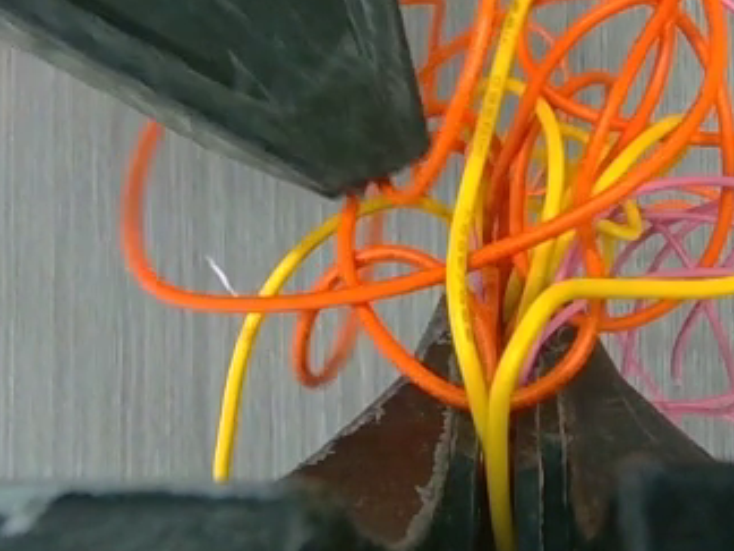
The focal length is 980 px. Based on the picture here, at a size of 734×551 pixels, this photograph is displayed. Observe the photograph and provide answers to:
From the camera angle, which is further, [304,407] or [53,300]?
[53,300]

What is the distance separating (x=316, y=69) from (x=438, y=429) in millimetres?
37

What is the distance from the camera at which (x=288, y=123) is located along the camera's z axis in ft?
0.314

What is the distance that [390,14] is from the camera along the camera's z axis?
99 millimetres

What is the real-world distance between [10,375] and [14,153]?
9.3 centimetres

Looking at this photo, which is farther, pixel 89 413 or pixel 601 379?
pixel 89 413

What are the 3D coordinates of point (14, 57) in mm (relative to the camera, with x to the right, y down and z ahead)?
(-147, -93, 439)

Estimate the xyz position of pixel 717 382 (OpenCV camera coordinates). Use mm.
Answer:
(102, 31, 276)

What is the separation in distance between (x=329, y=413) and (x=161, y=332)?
82 millimetres

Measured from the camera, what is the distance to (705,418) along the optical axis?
0.913ft

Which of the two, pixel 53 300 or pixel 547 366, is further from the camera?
pixel 53 300

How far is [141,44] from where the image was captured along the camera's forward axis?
88 millimetres

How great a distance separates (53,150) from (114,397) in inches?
4.14

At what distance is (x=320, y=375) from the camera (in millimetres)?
340

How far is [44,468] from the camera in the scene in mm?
433

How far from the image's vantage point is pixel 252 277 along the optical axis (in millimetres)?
371

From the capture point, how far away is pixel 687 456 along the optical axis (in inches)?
3.32
